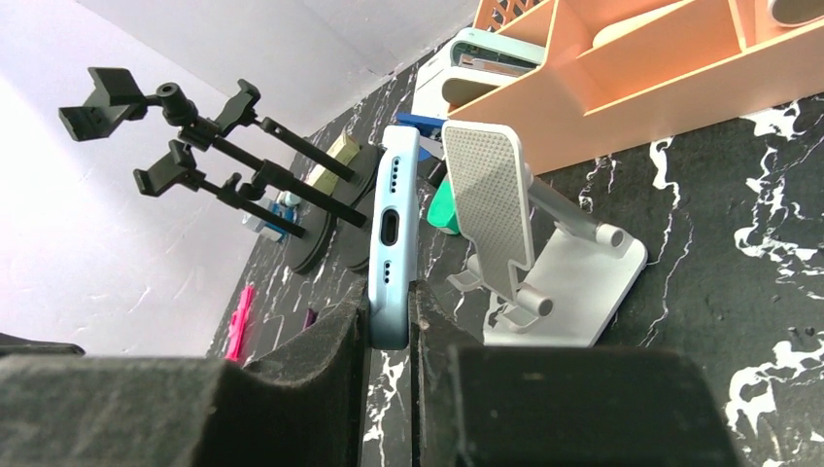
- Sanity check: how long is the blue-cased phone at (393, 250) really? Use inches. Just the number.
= 2.7
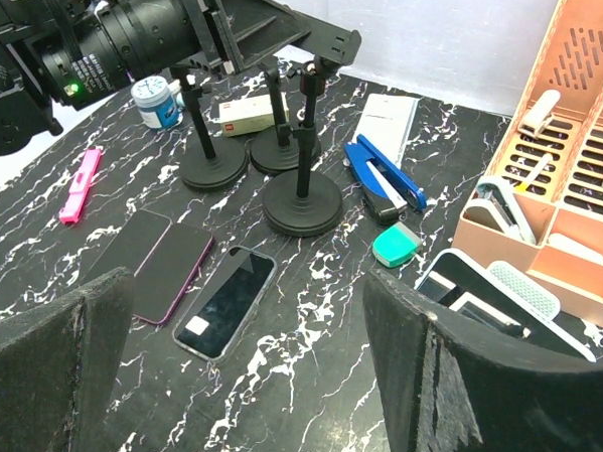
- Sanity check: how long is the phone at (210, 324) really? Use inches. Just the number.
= 5.8
